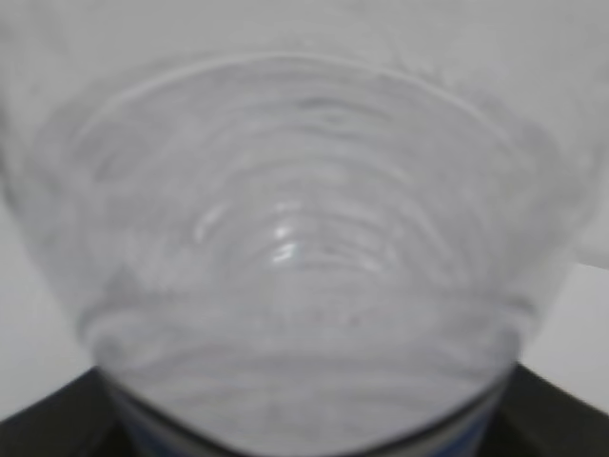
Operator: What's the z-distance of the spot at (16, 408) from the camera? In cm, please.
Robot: 23.4 centimeters
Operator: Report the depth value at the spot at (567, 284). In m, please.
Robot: 0.320 meters
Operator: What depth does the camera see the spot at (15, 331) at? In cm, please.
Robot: 27.3 centimeters
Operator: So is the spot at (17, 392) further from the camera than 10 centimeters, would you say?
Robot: yep
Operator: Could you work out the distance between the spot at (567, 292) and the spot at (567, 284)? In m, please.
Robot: 0.009 meters
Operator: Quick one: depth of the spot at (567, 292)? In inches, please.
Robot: 12.3 inches
